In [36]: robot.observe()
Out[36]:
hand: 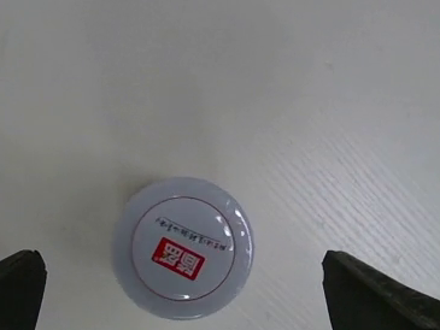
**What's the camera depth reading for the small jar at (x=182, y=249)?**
0.197 meters

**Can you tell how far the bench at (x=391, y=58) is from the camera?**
0.314 meters

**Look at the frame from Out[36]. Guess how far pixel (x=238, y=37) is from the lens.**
0.302 meters

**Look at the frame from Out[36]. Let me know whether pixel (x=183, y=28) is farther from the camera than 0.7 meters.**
no

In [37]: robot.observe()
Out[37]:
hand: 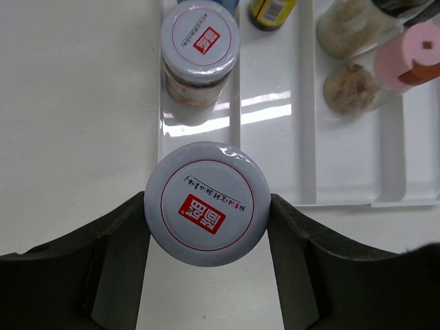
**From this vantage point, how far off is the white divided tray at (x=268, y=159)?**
0.303 meters

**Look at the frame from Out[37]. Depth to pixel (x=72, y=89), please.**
0.276 meters

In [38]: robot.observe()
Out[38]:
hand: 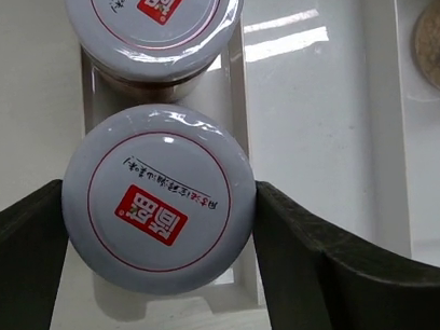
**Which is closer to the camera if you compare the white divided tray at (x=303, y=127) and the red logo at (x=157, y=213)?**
the red logo

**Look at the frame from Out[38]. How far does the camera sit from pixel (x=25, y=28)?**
0.218 meters

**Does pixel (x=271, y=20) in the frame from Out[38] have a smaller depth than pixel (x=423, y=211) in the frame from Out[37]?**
yes

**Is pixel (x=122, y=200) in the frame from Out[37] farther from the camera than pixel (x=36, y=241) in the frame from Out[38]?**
yes

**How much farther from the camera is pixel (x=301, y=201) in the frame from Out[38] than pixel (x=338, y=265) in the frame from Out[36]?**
0.110 meters

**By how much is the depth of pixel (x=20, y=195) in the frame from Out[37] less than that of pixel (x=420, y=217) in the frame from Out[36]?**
0.045 meters

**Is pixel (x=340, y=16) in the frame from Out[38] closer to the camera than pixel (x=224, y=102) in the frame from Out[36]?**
yes

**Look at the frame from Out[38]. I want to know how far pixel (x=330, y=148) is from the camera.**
0.248 meters

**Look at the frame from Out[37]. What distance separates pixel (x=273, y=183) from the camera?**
0.303 meters

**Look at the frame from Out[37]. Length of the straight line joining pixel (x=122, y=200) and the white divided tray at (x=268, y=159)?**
0.164 meters

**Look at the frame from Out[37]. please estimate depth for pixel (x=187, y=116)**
0.291 meters

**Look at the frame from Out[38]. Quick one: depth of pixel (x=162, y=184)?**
0.127 meters

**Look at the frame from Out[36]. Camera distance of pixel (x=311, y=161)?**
0.303 meters

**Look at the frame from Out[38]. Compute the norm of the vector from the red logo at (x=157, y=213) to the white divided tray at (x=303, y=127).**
0.140 meters

